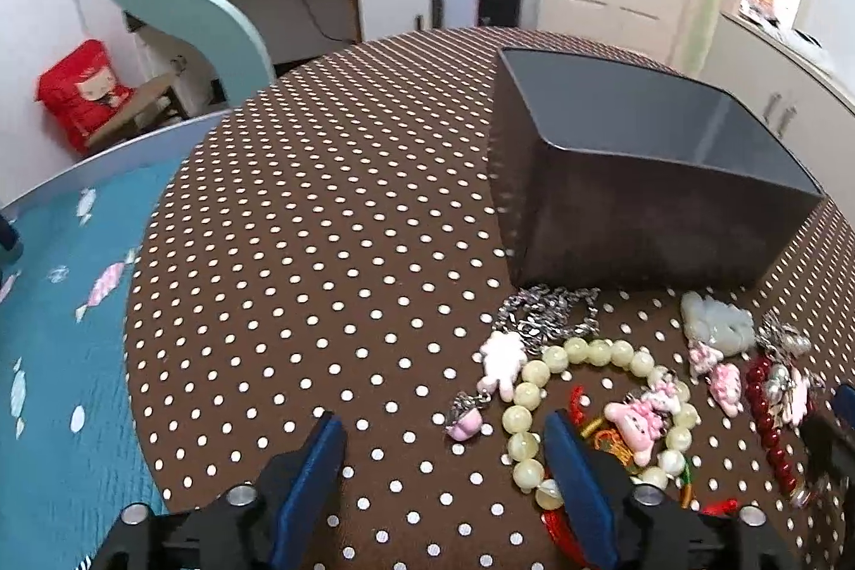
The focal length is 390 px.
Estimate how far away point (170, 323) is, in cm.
14.6
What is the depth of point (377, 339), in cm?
14.4
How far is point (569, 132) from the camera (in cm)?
18.7
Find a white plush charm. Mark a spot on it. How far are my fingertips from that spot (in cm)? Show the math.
Where the fingertips would meet: pixel (443, 423), depth ≈ 13.1 cm
White plush charm: pixel (505, 357), depth ≈ 13.2 cm
Forward = object depth − fingertip depth = 13.2 − 13.1 = 0.1 cm
Right of the fingertips ≈ 2.1 cm
Down from the fingertips ≈ -2.3 cm
Distance = √(forward² + right² + down²) = √(0.1² + 2.1² + (-2.3)²) = 3.1 cm
